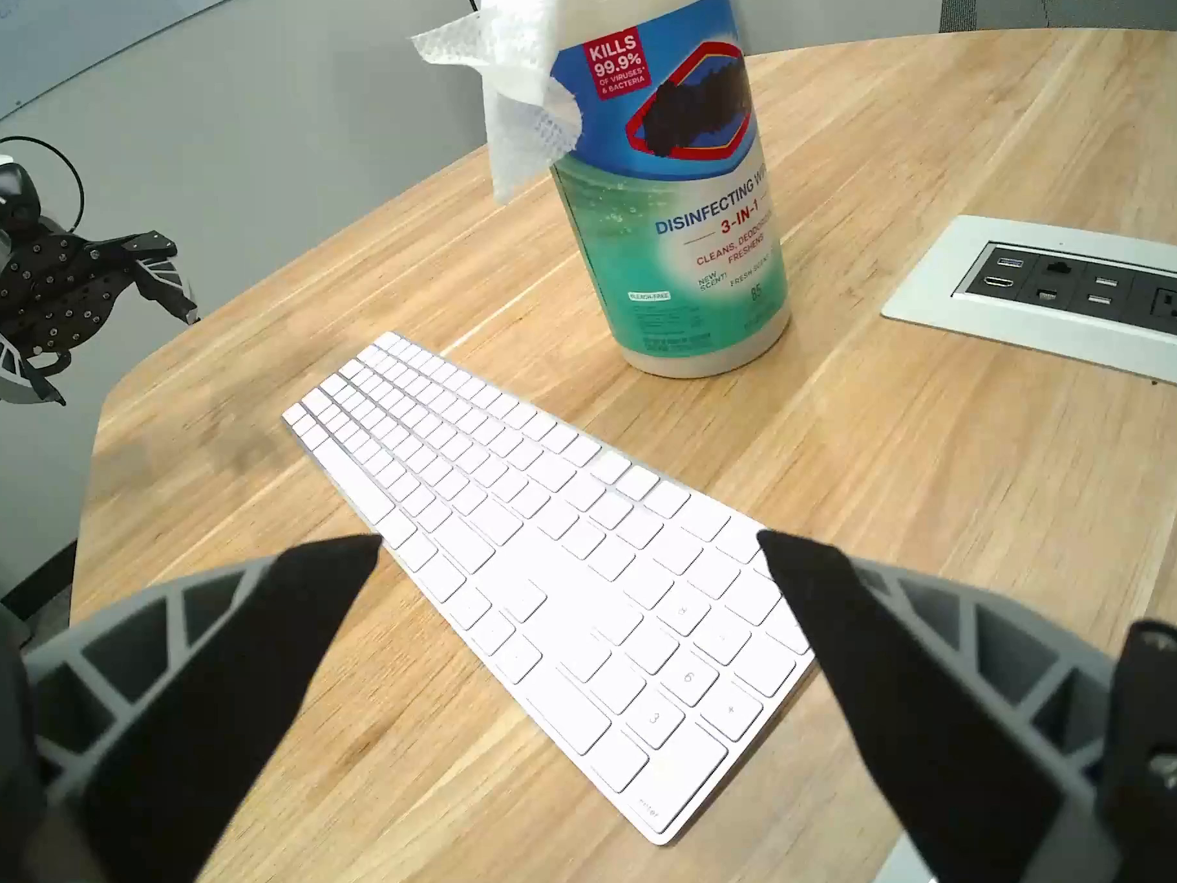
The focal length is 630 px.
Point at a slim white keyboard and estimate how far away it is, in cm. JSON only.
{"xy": [618, 599], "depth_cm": 25.0}
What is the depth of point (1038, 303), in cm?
30.2
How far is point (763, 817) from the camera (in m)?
0.176
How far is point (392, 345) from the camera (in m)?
0.517
